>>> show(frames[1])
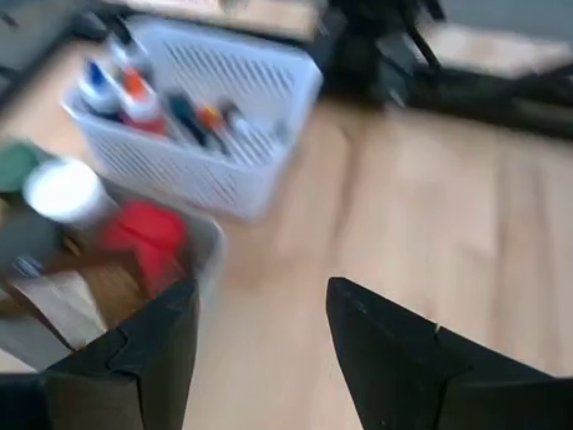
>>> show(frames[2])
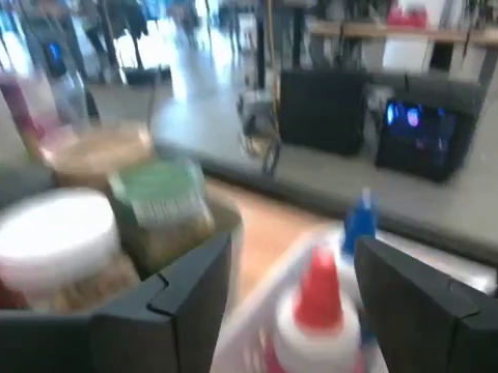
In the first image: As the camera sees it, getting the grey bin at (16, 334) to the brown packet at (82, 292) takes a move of 0.081 m right, 0.046 m up and 0.081 m back.
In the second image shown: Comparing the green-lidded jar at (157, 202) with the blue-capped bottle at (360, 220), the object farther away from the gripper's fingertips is the green-lidded jar.
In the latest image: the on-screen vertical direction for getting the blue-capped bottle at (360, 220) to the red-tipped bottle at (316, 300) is down
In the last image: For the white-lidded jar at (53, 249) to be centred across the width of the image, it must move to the right.
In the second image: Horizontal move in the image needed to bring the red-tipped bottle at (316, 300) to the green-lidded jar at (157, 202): left.
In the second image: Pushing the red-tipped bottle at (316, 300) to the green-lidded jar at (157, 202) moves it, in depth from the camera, farther
